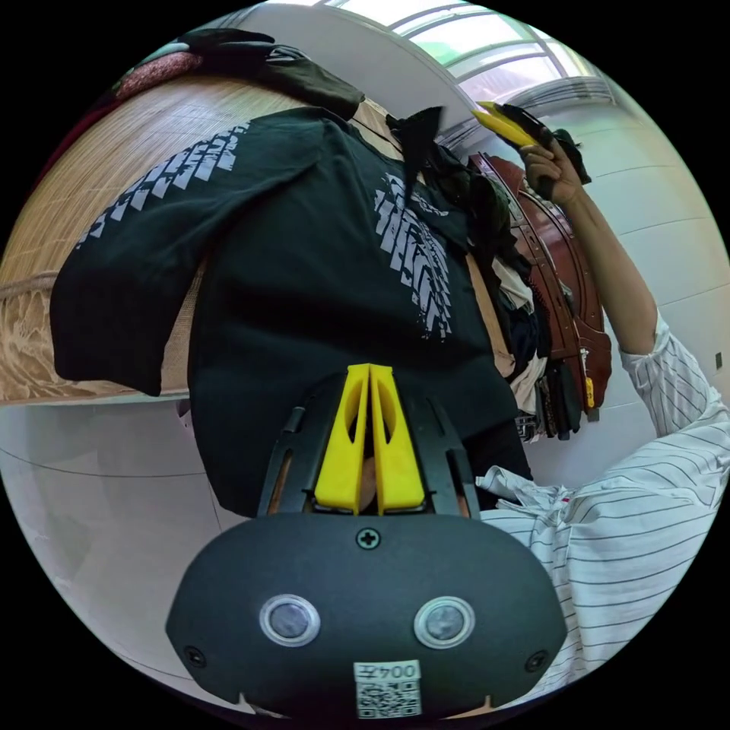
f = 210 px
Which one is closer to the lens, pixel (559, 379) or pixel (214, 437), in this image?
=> Pixel (214, 437).
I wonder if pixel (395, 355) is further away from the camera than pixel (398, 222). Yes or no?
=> No.
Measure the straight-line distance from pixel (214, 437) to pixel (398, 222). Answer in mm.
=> Approx. 403 millimeters.
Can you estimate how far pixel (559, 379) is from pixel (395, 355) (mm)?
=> Approx. 1070 millimeters.
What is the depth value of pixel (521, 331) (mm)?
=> Approx. 747 millimeters.
